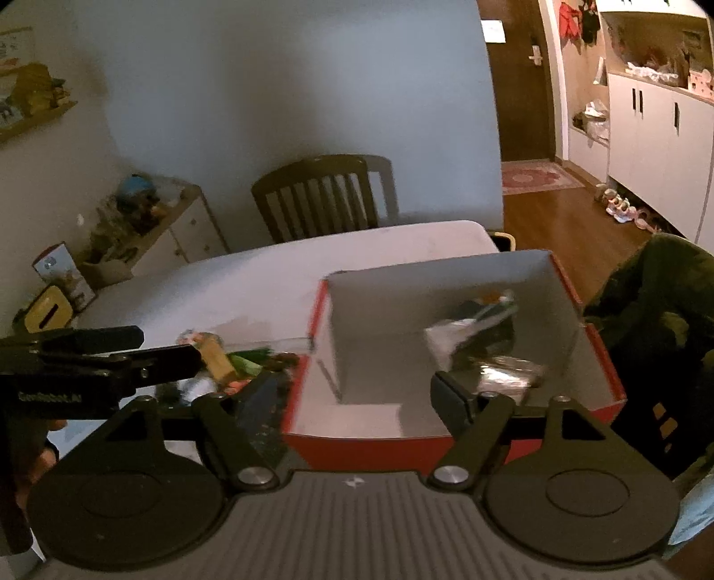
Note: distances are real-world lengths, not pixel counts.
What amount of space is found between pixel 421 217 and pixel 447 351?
1.117 m

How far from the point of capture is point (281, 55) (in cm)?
94.6

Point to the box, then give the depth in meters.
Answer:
(215, 358), 0.432 meters

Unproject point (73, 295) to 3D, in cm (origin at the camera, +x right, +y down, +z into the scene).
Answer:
(-86.1, -0.7, 75.1)

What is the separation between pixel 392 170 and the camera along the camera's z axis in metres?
1.238

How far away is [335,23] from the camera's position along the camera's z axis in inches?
34.15

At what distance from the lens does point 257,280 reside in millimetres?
629

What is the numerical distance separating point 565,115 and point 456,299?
2803 mm

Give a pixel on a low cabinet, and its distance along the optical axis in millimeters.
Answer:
(147,232), 1078 millimeters

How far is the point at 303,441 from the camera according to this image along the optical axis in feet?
0.787

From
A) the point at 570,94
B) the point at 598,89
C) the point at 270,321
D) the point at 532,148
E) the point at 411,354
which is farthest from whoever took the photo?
the point at 532,148

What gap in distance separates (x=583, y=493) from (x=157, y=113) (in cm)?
156.1

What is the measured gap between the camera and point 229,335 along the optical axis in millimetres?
521

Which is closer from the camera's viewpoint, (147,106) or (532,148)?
(147,106)

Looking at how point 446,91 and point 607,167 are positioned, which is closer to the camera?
point 446,91

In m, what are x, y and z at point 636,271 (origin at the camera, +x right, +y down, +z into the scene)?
(0.557, -0.053, 0.486)

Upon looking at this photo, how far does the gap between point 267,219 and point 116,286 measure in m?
0.627

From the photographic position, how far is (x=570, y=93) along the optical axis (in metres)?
1.921

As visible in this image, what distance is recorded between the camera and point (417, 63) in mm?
957
